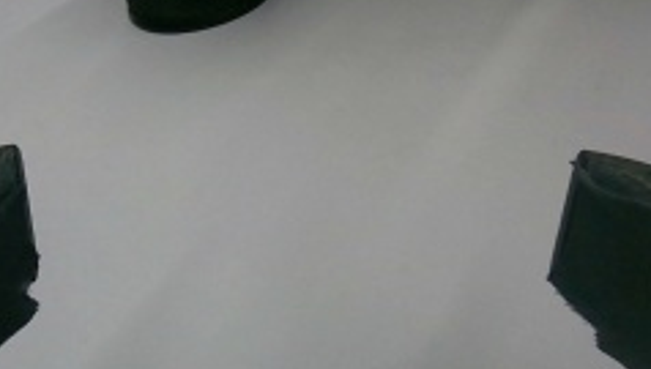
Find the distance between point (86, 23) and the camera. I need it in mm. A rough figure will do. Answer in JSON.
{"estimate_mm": 330}

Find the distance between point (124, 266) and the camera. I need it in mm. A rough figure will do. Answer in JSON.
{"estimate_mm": 187}

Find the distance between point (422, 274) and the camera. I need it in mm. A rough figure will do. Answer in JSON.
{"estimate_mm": 172}

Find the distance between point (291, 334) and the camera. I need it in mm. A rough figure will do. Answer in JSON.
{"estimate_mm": 161}

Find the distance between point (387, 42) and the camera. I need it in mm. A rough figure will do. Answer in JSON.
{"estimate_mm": 270}

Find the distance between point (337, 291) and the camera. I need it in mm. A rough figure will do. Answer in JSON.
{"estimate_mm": 171}

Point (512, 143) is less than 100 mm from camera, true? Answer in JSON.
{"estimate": false}

